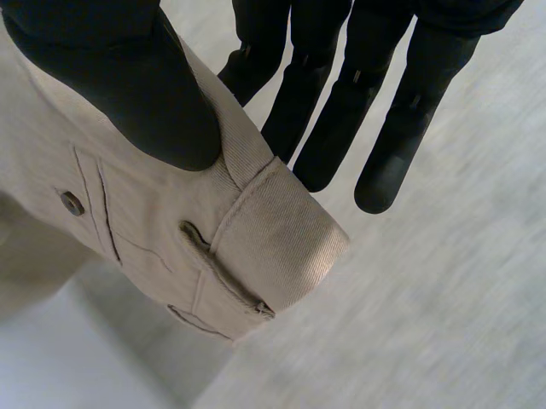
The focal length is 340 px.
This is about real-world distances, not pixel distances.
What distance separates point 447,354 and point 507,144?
1.130 ft

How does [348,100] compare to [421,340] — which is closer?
[348,100]

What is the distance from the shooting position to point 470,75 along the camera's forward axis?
1.793ft

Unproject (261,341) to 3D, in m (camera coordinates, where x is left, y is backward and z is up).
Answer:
(0.013, -0.501, -0.209)

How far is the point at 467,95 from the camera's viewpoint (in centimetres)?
54.1

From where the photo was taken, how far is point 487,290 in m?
0.516

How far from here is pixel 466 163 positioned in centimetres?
53.1

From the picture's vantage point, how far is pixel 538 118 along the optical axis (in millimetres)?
533

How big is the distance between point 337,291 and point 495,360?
10.40 inches

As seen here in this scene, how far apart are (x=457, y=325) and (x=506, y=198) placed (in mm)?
212

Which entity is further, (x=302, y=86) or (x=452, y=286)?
(x=452, y=286)

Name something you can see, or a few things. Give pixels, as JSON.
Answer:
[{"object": "waistband", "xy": [273, 230]}]

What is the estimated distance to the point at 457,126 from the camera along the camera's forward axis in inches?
21.04

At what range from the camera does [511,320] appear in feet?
1.676

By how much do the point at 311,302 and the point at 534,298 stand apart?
34.3cm

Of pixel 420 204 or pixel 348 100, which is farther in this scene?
pixel 420 204

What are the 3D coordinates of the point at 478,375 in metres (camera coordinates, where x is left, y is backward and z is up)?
(-0.318, -0.509, -0.266)

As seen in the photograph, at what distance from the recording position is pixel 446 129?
53.5cm
